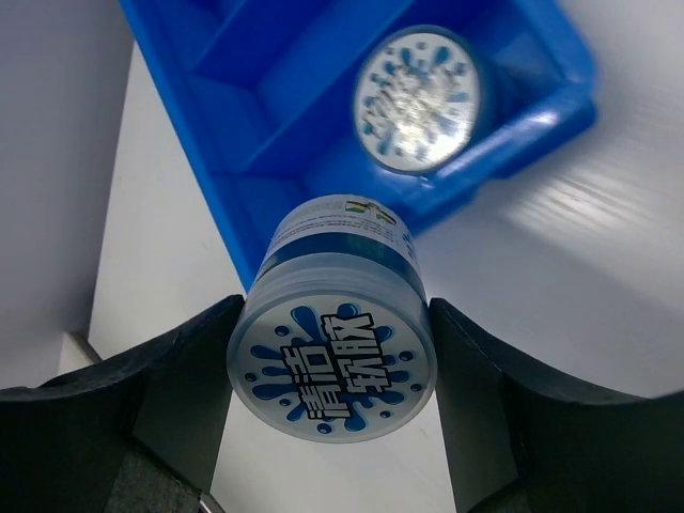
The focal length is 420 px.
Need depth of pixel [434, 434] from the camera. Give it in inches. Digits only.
11.0
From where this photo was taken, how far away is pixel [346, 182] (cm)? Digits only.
29.3
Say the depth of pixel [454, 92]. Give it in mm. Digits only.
172
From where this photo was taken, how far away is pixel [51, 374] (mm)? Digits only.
586
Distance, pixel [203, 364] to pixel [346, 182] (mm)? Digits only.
203
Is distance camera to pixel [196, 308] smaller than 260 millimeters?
No.
